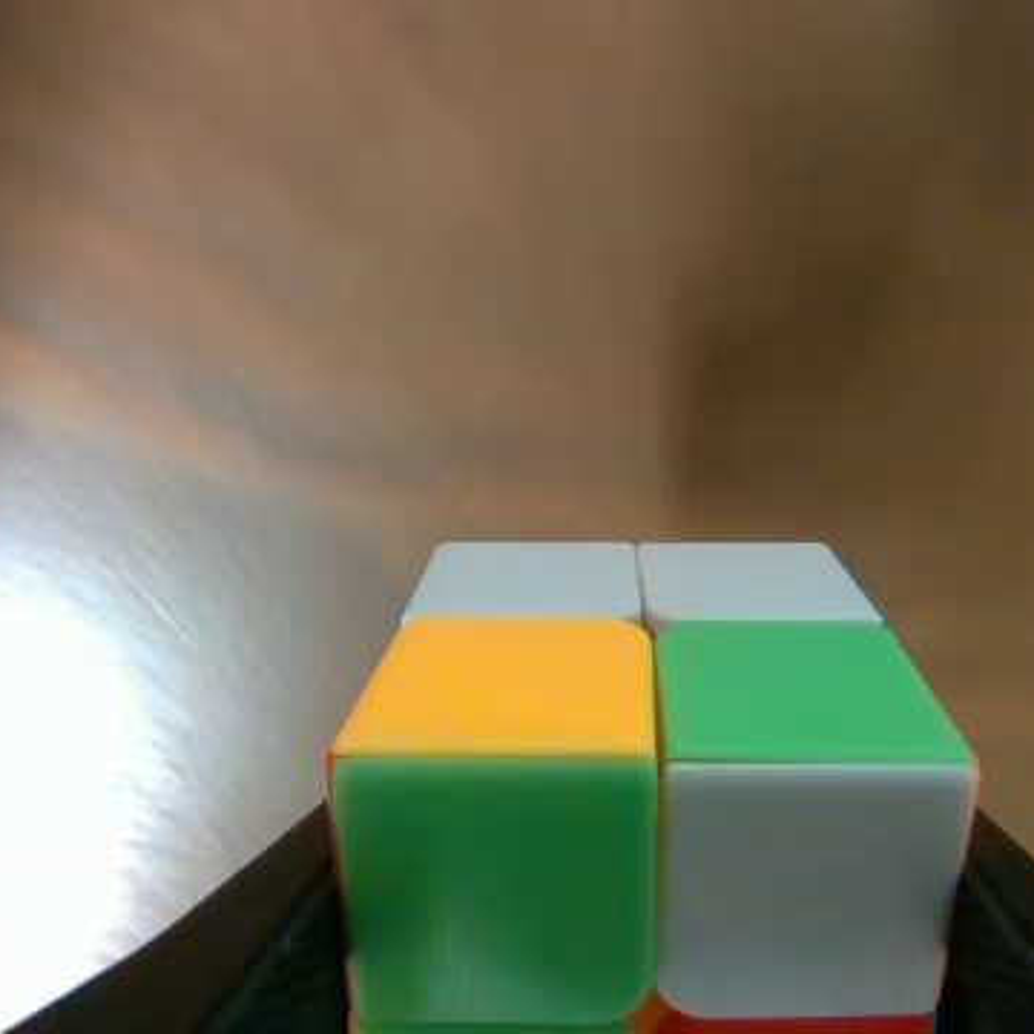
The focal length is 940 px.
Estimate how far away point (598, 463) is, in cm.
19.2
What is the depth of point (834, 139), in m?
0.189
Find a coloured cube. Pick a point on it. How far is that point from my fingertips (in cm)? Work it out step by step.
Where the fingertips would meet: pixel (647, 855), depth ≈ 9.5 cm
Coloured cube: pixel (710, 578), depth ≈ 10.3 cm
Ahead = object depth − fingertip depth = 10.3 − 9.5 = 0.8 cm
Right of the fingertips ≈ 0.7 cm
Down from the fingertips ≈ -2.8 cm
Total distance = √(ahead² + right² + down²) = √(0.8² + 0.7² + (-2.8)²) = 3.0 cm
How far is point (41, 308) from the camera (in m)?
0.169
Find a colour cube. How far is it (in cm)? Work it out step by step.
Pixel: (653, 765)
Edges: (328, 788), (975, 788)
Apparent size = 975 − 328 = 647 px
Real size ≈ 4.8 cm
Distance from the camera = focal length × real size ÷ apparent size = 940 × 4.8 ÷ 647 = 7.0 cm
